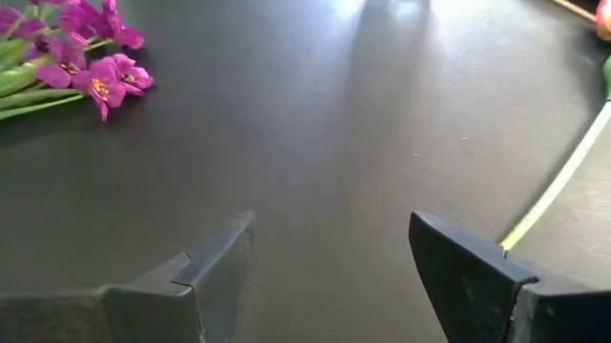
Sliding the camera sideways to get the green leaf at (29, 96) out of the shot quickest, which way should it move, left or right?
right
In an upside-down mirrored copy of this picture, flipped only top to bottom, which half holds the green leaf at (29, 96): right or left?
left
